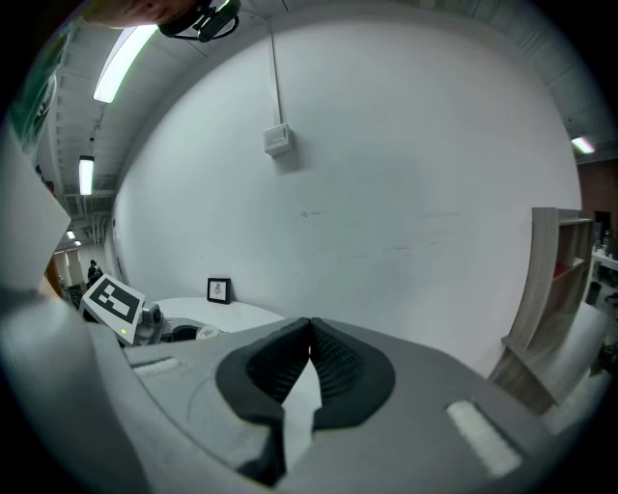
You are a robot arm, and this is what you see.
Camera distance of point column 412, row 325?
A: 27.3 in
B: 16.6 in

B

Estimate, in the real 3D scene, the distance from point column 183, row 218 to point column 270, row 261.
A: 22.9 in
B: 209.4 in
C: 47.9 in
D: 100.2 in

A

Is point column 183, row 218 nearer to the camera than point column 282, row 119, or the other way round?
A: point column 183, row 218
B: point column 282, row 119

B

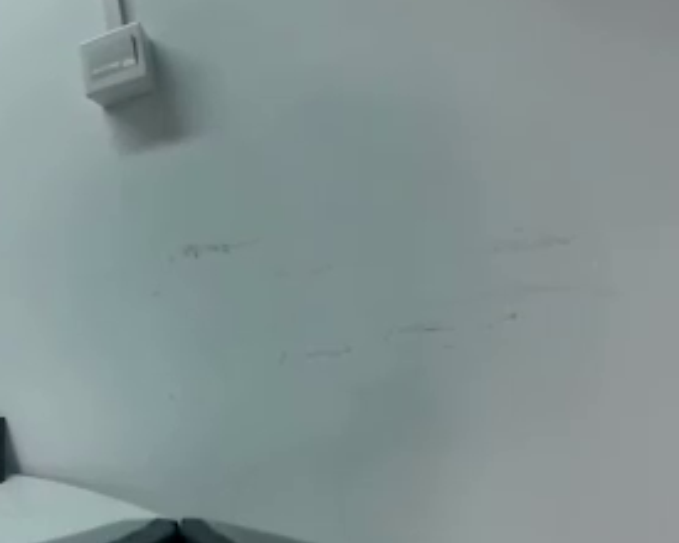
Camera distance of point column 238, row 196?
A: 18.0 in
B: 27.9 in

A

Estimate, in the real 3D scene, the distance from point column 238, row 477 to point column 243, row 398.
A: 4.7 in
B: 10.1 in

A

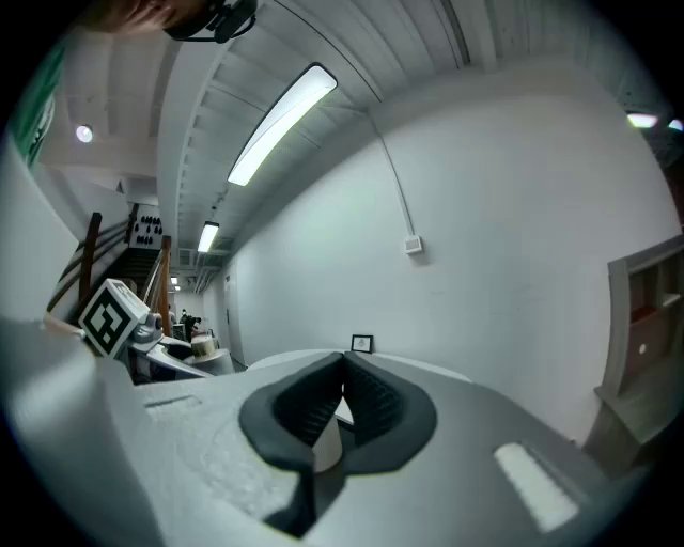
Camera distance of point column 406, row 339?
A: 32.4 in
B: 17.0 in

A

Estimate, in the real 3D scene, the distance from point column 342, row 299 to point column 217, row 269.
A: 159.5 in
B: 45.7 in
C: 105.1 in
D: 69.3 in

A

